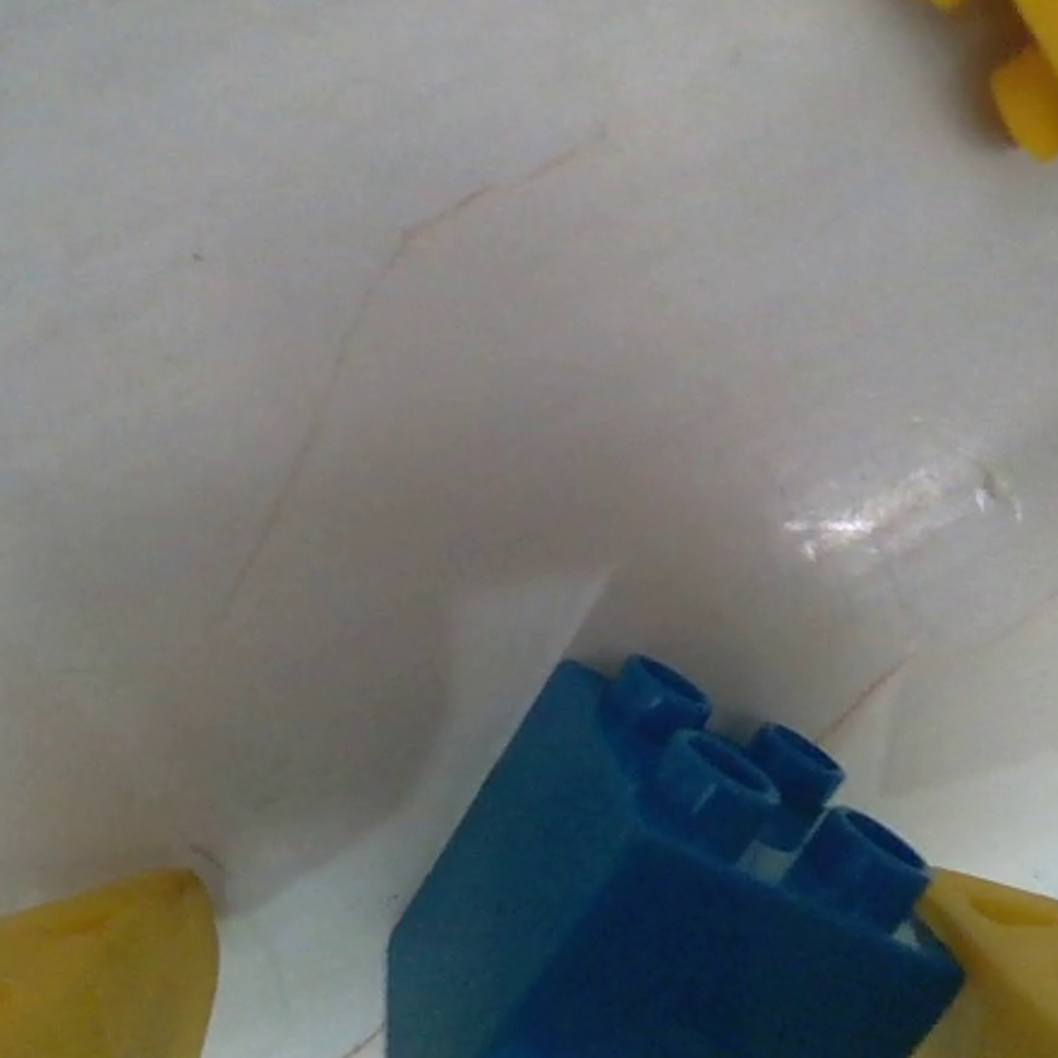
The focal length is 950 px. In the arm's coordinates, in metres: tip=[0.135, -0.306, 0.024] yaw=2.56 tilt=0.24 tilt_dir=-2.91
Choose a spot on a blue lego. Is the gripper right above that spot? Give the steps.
Blue lego: at (668, 956)
Going straight down, the gripper lands at: (539, 918)
Offset right in the image ≈ 0.006 m
Offset up in the image ≈ 0.013 m (measured parallel to the ground, though from here the point appears below the landing spot)
Image right, in the arm's axes = (cos(yaw), sin(yaw)) = (cos(2.56), sin(2.56)) = (-0.836, 0.549)
Image up, in the arm's axes = (-sin(yaw), cos(yaw)) = (-0.549, -0.836)
Move = offset right × image right + offset up × image up = 0.006 × (-0.836, 0.549) + 0.013 × (-0.549, -0.836) = (-0.012, -0.008) m
New position = tip + move = (0.135, -0.306) + (-0.012, -0.008) = (0.123, -0.314) m
Length of the move = √((-0.012)² + (-0.008)²) = 0.014 m
Lined up (within 0.02 m)? 0.014 < 0.02, so yes
